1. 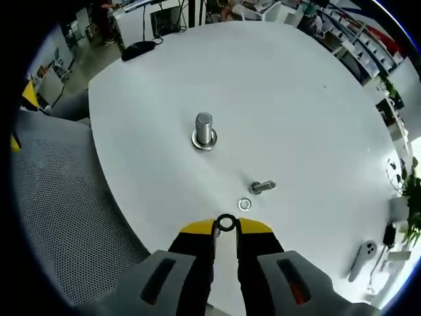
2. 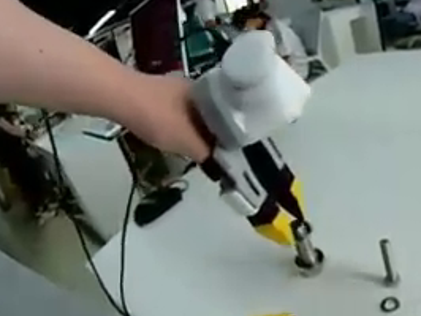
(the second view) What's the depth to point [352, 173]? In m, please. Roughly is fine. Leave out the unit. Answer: 0.50
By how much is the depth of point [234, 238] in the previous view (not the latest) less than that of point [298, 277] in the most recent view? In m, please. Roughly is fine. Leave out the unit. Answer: 0.18
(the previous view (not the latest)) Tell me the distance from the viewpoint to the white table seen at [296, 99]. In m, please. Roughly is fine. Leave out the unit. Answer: 0.27
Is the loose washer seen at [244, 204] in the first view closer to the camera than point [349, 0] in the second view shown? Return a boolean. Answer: True
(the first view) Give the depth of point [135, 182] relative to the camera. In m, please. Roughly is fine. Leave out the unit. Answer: 0.18
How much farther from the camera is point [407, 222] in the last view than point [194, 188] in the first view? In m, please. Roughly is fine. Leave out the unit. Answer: 0.16
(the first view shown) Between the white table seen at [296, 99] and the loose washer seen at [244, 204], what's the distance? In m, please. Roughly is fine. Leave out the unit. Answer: 0.26
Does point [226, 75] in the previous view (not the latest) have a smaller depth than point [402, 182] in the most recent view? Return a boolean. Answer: True
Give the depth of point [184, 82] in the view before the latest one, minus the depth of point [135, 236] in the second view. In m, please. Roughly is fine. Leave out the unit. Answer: -0.38
